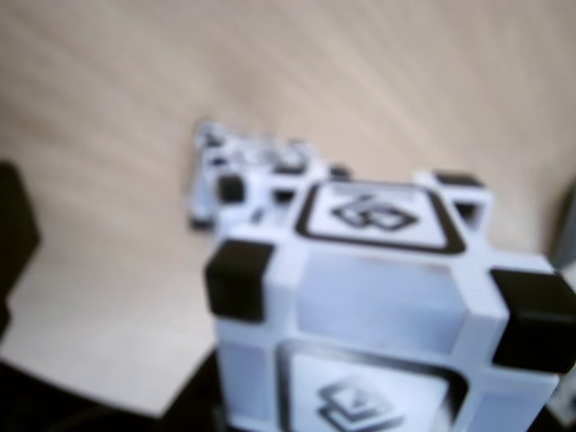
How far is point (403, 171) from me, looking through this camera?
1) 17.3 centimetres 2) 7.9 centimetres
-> 1
